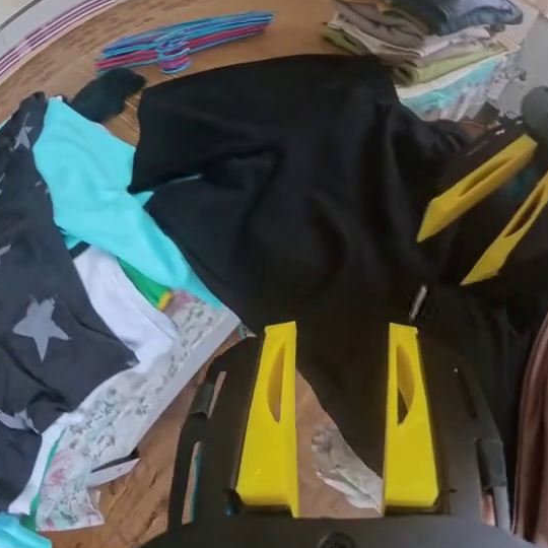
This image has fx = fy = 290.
Assess if the spot at (272, 82) is at a larger distance from the camera than the spot at (222, 319).
A: Yes
B: No
B
Tell me: the spot at (117, 347) or the spot at (111, 387), which is nearer the camera?
A: the spot at (111, 387)
B: the spot at (117, 347)
B
Less than 62 cm from the camera: is that where the spot at (360, 484) is?
A: Yes
B: No
A
Work out how far the spot at (216, 81) is from the spot at (272, 82).
A: 3.9 cm
B: 12.0 cm
C: 6.8 cm
B
